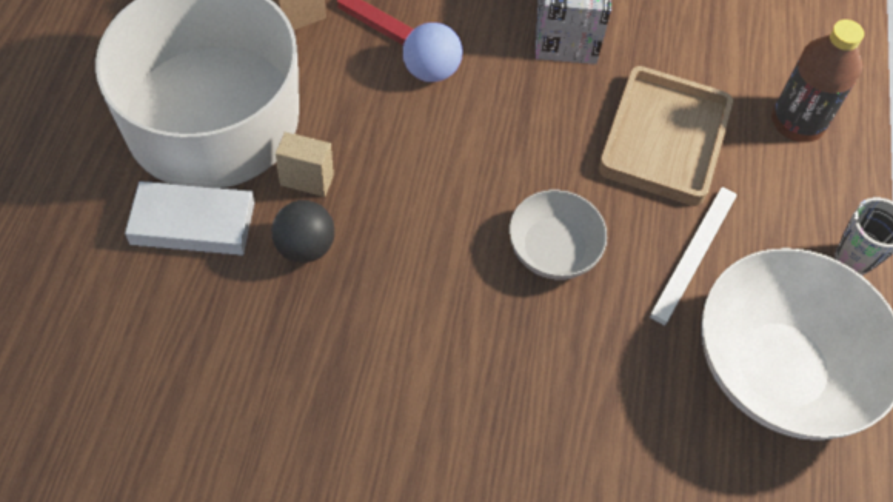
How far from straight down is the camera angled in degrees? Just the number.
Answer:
28
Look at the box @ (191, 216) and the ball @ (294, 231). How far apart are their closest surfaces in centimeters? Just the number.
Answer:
3.2
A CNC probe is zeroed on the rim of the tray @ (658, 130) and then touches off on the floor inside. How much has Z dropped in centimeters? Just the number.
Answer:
1.6
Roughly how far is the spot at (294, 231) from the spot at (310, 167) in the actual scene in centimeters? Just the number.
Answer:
8.2
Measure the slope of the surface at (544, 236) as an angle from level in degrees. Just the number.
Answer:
0
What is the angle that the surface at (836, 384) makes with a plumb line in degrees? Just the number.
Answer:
56
